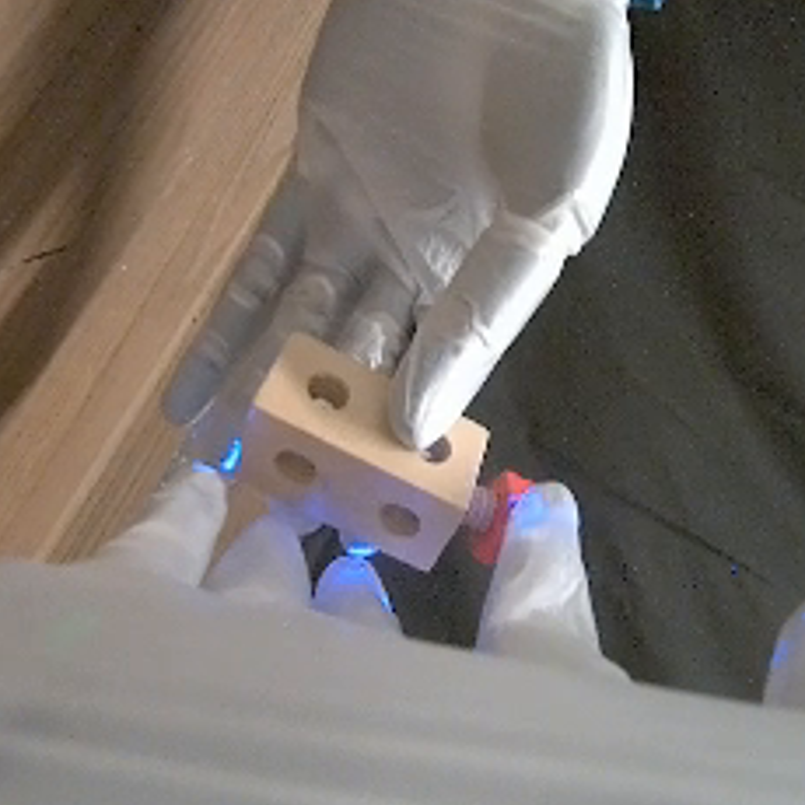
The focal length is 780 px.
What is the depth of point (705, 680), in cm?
73.0
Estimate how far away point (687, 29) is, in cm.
90.8
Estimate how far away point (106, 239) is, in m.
0.312
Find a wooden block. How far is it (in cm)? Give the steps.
Position in the image: (334, 463)
Opposite edges: (257, 400), (465, 509)
Apparent span = √((465 − 257)² + (509 − 400)²) = 235 px
Actual span ≈ 6.3 cm
Distance from the camera = focal length × actual span ÷ apparent span = 780 × 6.3 ÷ 235 = 20.9 cm
